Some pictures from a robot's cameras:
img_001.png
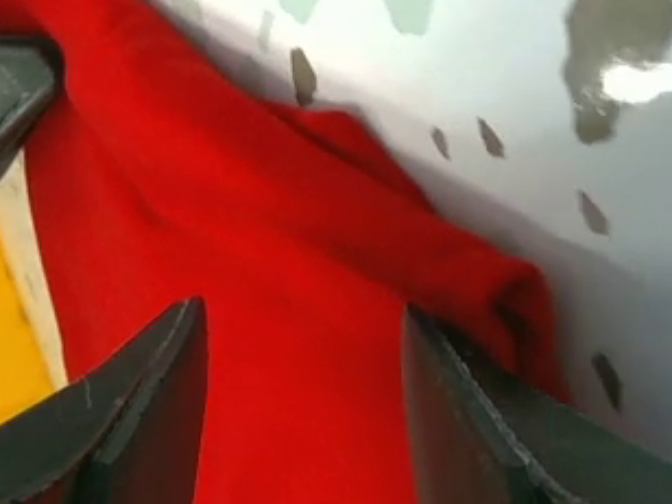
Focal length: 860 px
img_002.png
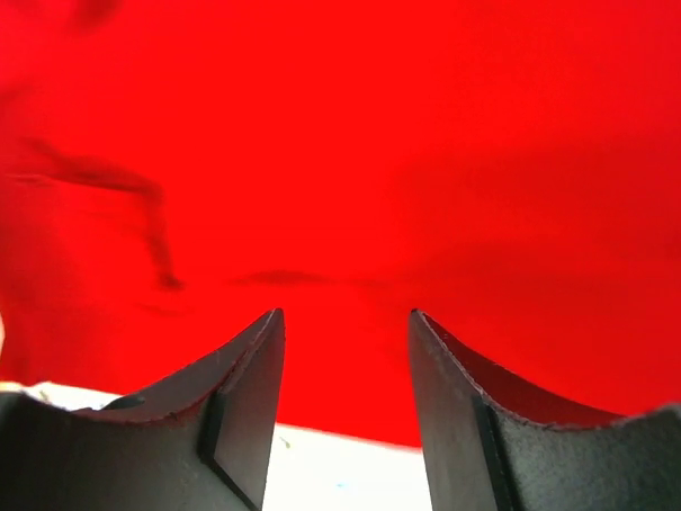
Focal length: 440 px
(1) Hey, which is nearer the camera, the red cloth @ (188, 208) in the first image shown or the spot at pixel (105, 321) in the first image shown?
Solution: red cloth @ (188, 208) in the first image shown
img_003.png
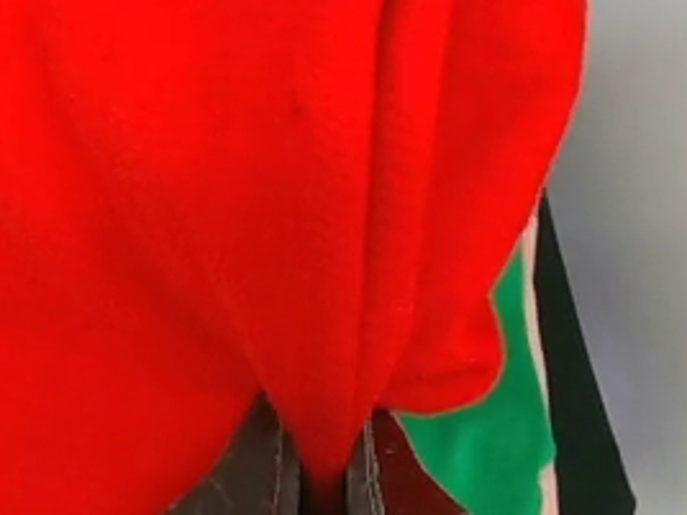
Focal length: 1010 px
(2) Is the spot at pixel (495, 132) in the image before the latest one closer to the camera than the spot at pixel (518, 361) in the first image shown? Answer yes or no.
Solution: no
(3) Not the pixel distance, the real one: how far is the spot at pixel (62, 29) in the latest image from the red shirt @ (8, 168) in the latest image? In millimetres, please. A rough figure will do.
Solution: 22
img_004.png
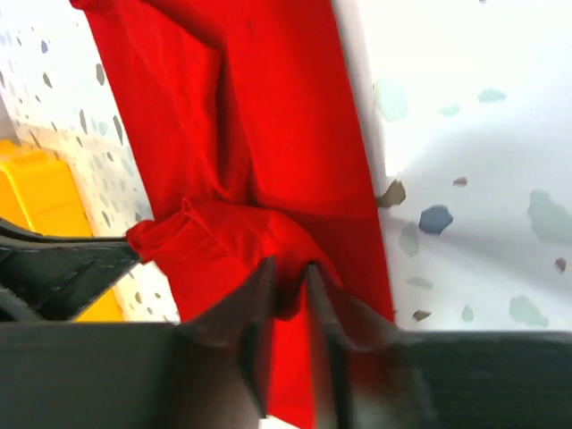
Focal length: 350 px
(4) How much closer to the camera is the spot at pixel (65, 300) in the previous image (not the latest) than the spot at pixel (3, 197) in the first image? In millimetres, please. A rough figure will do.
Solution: 349
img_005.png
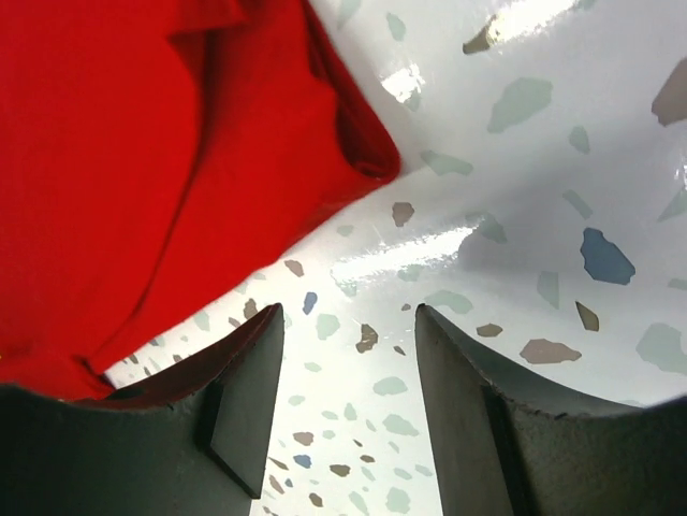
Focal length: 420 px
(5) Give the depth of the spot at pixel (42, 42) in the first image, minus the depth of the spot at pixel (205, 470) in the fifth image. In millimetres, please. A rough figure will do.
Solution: 182
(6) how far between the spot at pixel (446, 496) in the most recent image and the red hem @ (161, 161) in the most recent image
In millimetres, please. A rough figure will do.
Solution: 196
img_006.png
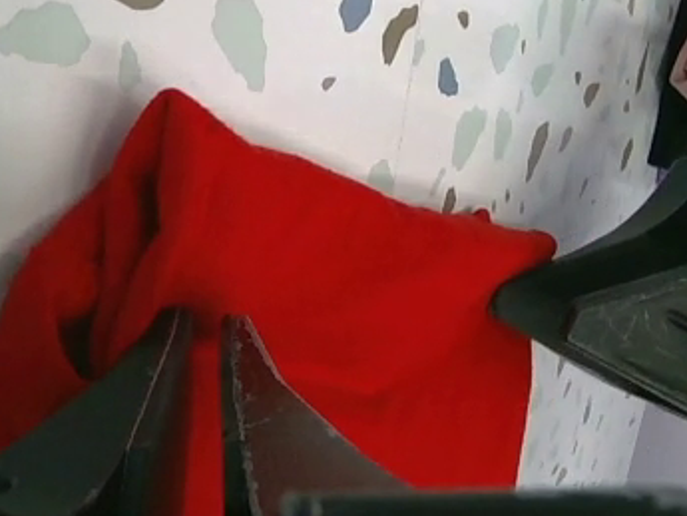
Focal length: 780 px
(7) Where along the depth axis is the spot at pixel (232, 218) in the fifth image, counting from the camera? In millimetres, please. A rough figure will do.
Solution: 207
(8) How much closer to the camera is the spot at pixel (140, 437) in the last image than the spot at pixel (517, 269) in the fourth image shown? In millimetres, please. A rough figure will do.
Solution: 48
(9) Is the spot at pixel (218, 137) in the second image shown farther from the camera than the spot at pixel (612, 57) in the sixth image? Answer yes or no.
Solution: no
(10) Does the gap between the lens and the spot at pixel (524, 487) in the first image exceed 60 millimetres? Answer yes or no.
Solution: yes
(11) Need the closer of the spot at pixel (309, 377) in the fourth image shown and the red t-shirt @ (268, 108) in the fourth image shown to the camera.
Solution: red t-shirt @ (268, 108) in the fourth image shown
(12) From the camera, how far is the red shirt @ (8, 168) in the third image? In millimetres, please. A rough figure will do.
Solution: 148
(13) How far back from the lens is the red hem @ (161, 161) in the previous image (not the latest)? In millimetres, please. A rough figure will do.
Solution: 213
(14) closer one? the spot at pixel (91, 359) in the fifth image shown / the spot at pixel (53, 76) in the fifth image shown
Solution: spot at pixel (53, 76) in the fifth image shown
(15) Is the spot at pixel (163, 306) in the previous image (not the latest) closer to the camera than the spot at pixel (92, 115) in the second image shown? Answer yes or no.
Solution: yes
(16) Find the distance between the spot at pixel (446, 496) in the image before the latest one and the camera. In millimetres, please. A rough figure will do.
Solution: 103
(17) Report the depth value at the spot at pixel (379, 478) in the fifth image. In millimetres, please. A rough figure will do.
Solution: 255
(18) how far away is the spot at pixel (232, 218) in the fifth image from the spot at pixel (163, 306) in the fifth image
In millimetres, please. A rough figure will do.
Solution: 110
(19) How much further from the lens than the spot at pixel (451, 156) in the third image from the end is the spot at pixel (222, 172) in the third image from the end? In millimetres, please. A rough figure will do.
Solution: 55
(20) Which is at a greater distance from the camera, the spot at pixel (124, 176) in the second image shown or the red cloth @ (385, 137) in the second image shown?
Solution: spot at pixel (124, 176) in the second image shown
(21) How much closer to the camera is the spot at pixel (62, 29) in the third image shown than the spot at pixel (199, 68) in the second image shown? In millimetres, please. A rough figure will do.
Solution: 139
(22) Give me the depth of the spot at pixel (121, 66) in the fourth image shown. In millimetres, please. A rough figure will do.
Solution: 248
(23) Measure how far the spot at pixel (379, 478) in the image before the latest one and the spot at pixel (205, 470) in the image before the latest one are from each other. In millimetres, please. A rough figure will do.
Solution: 210
